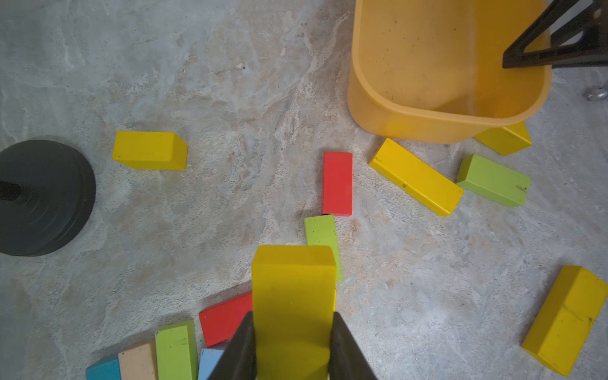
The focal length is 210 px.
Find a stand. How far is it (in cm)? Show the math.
Pixel: (47, 196)
Opposite edges: (47, 140), (47, 253)
Size in the image = 253 - 140 = 113 px
True size ≈ 10.4 cm
Depth = focal length * true size / size in the image = 210 * 10.4 / 113 = 19.3 cm
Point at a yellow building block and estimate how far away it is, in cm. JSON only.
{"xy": [292, 290], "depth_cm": 7.7}
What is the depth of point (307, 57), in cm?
24.0
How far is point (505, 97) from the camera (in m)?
0.193
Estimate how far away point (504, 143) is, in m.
0.211
